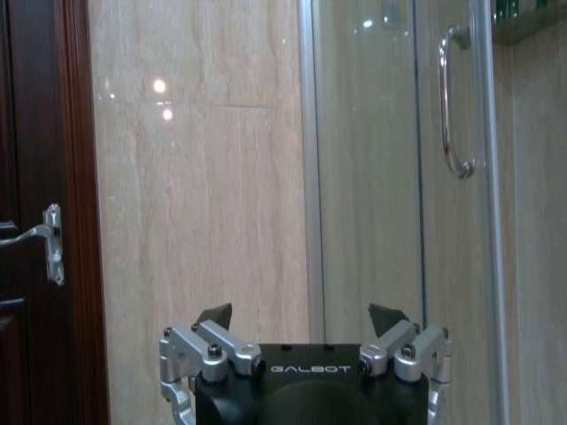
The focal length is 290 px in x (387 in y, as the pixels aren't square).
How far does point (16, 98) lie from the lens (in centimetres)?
67.7

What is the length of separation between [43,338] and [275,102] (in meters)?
0.72

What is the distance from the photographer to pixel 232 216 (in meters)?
0.73

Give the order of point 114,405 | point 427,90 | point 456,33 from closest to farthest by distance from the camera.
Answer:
point 456,33 → point 427,90 → point 114,405

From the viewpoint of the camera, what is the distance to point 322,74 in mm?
739

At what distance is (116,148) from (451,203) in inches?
26.51

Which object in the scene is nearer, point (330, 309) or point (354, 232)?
point (354, 232)

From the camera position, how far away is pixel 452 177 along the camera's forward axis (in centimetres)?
40.2

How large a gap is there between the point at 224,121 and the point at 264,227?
22.4cm

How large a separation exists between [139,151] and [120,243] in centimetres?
16.4

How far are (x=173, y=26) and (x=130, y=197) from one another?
32.2cm

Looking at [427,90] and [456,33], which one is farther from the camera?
[427,90]

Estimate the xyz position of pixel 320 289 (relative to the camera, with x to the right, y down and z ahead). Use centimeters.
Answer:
(9.1, 14.4, 77.1)

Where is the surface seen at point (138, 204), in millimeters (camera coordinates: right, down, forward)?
(-342, -25, 663)

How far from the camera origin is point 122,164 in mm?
653

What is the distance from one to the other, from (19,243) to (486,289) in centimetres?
94.0

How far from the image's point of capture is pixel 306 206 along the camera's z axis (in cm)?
78.7

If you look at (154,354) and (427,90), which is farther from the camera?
(154,354)

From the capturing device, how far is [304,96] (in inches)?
30.82

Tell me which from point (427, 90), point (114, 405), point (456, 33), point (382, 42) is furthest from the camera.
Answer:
point (114, 405)

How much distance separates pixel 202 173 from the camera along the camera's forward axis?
0.71 meters

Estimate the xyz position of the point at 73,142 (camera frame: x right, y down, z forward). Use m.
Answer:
(-0.460, -0.122, 0.616)

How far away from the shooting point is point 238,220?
2.407 feet
